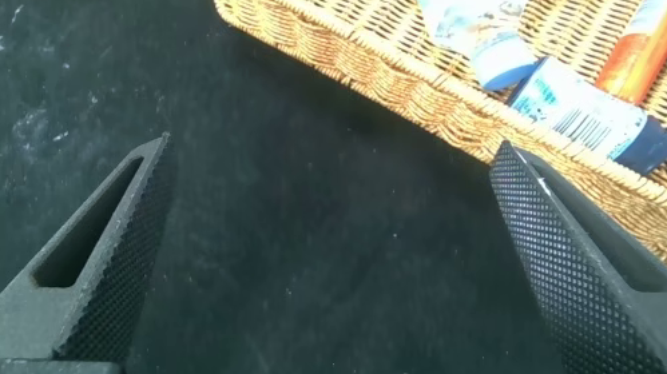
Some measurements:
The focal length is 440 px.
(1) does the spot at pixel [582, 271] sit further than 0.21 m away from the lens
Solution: Nope
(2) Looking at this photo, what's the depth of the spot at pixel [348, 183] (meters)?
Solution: I'd estimate 0.293 m.
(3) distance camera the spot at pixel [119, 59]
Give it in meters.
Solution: Depth: 0.318 m.
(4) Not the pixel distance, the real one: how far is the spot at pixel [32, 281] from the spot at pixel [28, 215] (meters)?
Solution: About 0.268 m apart.
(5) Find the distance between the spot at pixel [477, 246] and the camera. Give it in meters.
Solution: Its depth is about 0.282 m.
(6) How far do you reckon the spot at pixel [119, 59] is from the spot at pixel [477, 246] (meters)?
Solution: Looks like 0.290 m.
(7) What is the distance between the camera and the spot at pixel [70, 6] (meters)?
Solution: The camera is 0.331 m from the spot at pixel [70, 6].
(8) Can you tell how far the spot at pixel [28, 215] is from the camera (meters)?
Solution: About 0.289 m from the camera.
